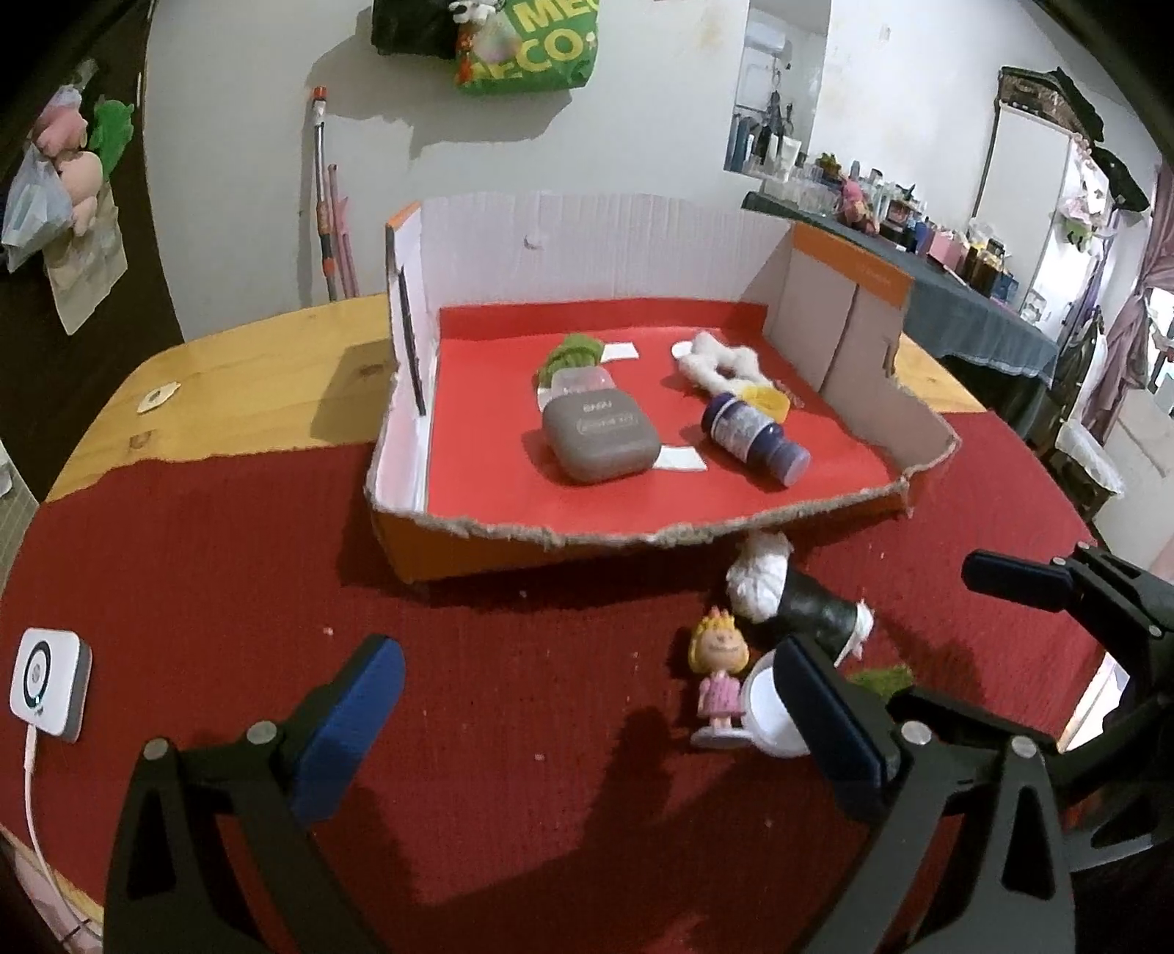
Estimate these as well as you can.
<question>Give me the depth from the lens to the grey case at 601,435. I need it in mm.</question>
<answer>200 mm</answer>
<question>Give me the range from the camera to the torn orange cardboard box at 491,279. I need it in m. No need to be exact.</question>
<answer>0.27 m</answer>
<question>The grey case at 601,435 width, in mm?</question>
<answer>49 mm</answer>
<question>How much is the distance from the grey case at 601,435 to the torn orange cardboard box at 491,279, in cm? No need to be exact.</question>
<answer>16 cm</answer>
